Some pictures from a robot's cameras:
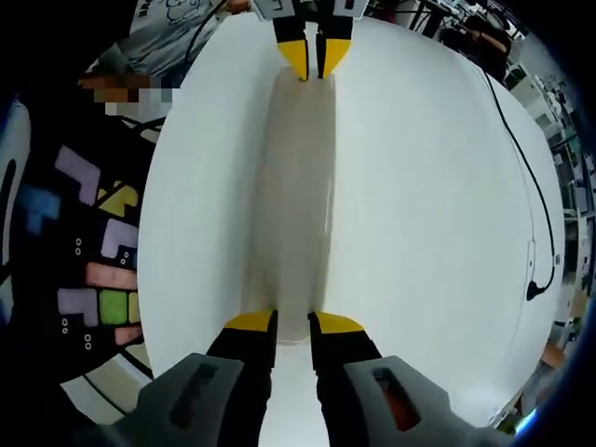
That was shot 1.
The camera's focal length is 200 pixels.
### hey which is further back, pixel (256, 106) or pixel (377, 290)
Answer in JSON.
{"value": "pixel (256, 106)"}

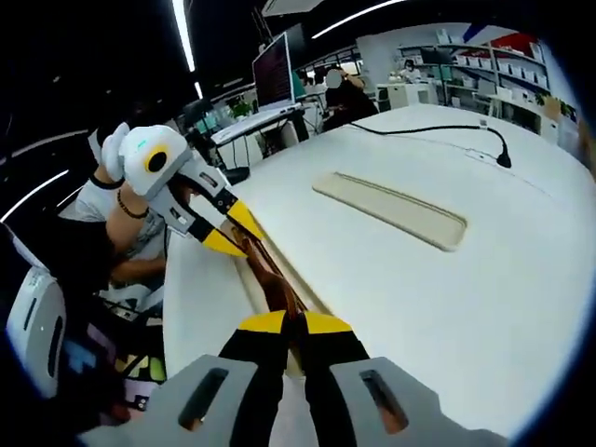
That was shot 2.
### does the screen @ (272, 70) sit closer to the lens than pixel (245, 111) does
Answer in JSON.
{"value": true}

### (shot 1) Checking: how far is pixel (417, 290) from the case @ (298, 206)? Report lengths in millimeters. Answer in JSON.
{"value_mm": 130}

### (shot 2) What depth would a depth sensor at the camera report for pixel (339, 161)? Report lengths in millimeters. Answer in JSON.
{"value_mm": 371}

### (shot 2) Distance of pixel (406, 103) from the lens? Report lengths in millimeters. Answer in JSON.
{"value_mm": 2237}

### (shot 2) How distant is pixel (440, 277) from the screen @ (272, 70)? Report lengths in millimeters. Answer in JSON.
{"value_mm": 683}

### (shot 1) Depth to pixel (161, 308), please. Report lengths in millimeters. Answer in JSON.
{"value_mm": 144}

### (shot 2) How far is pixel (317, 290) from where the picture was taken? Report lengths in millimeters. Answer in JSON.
{"value_mm": 169}

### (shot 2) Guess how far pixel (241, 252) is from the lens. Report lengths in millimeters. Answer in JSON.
{"value_mm": 195}

